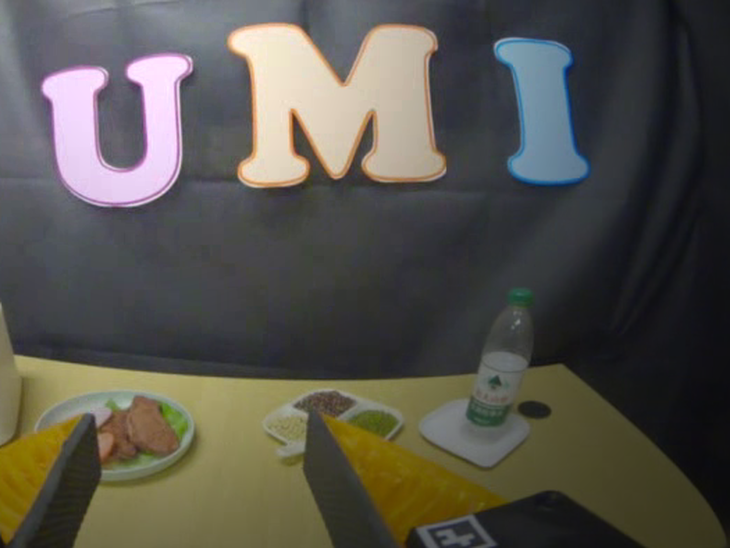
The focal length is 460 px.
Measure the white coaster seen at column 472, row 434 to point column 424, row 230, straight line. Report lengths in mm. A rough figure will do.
395
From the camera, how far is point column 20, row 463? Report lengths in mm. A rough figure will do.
85
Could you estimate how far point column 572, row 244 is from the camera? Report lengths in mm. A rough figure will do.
832
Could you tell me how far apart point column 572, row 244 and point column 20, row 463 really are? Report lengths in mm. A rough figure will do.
907
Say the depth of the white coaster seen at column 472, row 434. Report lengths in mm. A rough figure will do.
562
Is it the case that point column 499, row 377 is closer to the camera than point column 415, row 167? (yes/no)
Yes.
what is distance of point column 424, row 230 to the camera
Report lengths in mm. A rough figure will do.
787
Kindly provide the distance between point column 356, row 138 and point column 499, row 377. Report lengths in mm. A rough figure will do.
478
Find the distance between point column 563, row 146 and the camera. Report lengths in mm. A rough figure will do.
794
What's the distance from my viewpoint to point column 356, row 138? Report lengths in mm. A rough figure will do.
733
